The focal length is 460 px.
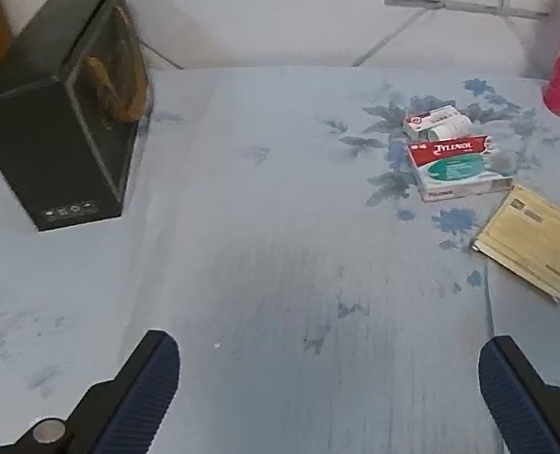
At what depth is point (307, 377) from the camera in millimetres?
344

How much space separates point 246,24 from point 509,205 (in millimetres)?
435

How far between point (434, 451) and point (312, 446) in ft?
0.295

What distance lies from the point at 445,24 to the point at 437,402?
0.499 metres

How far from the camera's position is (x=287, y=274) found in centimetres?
40.9

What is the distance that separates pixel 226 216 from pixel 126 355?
0.170 meters

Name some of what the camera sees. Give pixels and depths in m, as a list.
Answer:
- table (252, 308): 0.389 m

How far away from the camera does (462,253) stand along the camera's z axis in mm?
400

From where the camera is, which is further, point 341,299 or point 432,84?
point 432,84

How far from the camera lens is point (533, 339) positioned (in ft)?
1.096

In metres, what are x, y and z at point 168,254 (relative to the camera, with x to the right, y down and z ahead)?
(-0.109, 0.027, 0.436)

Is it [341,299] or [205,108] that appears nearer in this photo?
[341,299]

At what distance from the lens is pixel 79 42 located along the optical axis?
0.395 meters

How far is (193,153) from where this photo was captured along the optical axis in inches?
20.77

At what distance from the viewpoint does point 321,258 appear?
1.362 ft

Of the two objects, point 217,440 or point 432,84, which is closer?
point 217,440

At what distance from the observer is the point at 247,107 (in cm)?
57.6

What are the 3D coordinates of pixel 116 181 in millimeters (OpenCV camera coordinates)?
(-176, -48, 468)
